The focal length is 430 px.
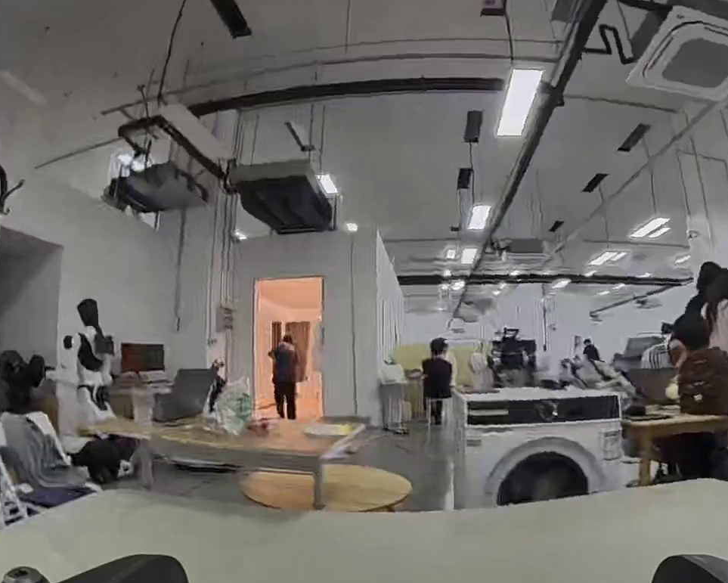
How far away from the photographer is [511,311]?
26.123ft

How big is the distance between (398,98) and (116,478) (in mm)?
6304

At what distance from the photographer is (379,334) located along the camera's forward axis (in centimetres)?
640.9

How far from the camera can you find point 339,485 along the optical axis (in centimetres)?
181.9

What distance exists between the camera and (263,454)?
118.4 centimetres

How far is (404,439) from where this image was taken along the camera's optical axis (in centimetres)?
522.2

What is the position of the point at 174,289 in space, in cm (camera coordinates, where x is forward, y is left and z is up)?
(607.1, 282.1, 9.5)

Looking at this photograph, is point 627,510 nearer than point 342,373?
Yes

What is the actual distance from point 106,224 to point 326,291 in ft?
10.714

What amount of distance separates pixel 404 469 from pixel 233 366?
137.03 inches

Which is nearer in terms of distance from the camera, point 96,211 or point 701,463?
point 701,463

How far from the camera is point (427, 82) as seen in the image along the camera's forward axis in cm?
390.3

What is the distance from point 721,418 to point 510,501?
87.3 centimetres

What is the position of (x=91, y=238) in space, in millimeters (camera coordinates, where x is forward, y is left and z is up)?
(4672, 3343, 741)

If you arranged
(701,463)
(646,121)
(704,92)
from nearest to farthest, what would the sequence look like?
(701,463), (704,92), (646,121)

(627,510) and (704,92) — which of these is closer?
(627,510)

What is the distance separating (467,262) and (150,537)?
27.500 ft

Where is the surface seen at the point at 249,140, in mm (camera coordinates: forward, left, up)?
(6495, 1833, 2410)

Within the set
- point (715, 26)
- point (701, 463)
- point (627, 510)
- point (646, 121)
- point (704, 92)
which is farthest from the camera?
point (646, 121)

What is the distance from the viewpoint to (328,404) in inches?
242.13

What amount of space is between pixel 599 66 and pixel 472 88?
290.0cm

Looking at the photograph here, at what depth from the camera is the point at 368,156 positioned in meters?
7.931

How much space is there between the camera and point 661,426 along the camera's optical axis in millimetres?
1222
